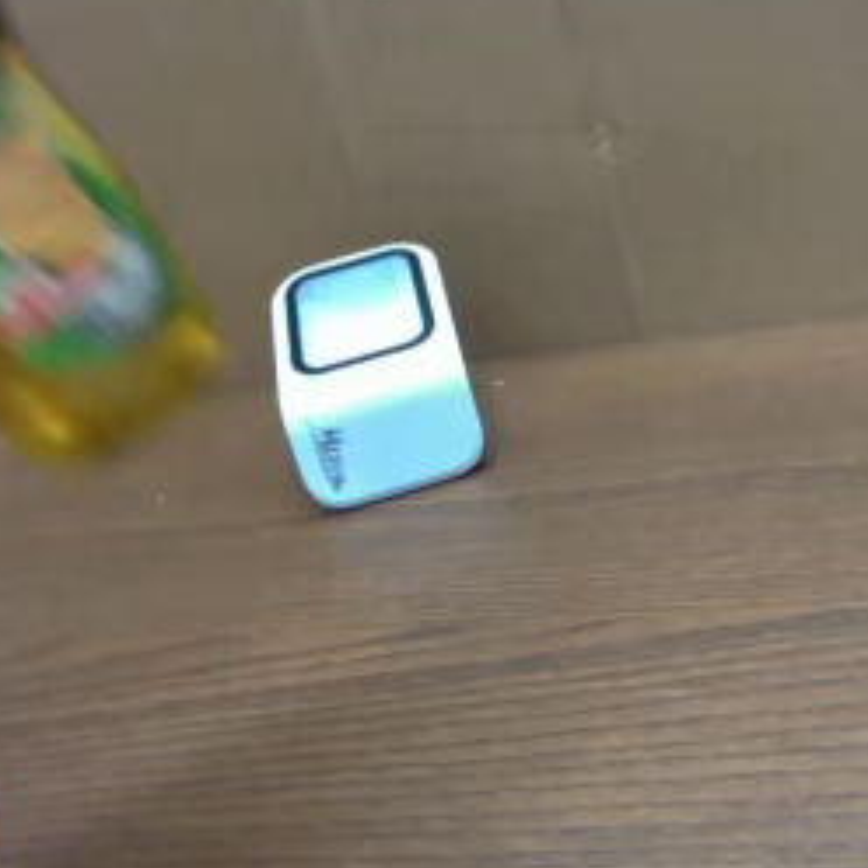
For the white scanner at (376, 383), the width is 3.6 inches.
